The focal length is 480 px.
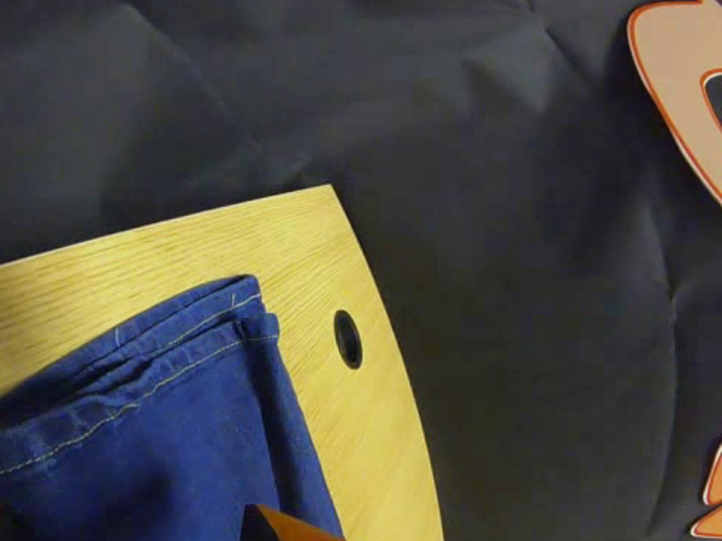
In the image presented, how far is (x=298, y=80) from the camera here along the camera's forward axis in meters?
0.540

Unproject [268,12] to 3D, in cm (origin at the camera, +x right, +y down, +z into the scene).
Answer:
(-6.7, -33.8, 47.9)

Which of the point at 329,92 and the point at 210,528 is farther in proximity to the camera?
the point at 329,92

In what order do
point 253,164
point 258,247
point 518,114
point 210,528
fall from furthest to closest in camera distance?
point 253,164
point 518,114
point 258,247
point 210,528

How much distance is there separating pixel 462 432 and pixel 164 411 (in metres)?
0.533

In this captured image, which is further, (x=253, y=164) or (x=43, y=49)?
(x=253, y=164)

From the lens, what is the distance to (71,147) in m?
0.509

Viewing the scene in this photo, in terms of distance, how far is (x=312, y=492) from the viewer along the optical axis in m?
0.301

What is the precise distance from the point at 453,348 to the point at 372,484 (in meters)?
0.246

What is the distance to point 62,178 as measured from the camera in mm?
534

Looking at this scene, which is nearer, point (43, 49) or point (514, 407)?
point (43, 49)

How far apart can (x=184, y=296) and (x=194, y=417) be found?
0.076 m

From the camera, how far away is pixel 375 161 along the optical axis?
0.601 metres

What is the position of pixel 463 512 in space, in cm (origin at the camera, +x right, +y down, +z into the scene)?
(20.5, 40.0, 65.7)

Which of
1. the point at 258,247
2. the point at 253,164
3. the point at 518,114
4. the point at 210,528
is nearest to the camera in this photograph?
the point at 210,528

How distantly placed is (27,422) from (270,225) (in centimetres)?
29.0

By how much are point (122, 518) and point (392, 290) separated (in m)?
0.519

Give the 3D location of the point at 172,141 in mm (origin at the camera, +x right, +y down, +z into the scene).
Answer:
(-222, -188, 548)

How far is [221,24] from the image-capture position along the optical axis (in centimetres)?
47.6

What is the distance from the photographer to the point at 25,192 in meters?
0.531

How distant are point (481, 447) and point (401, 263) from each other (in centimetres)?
30.5

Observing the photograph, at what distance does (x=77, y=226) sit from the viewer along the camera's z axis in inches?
23.11

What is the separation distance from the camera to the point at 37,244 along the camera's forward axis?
59.2 cm
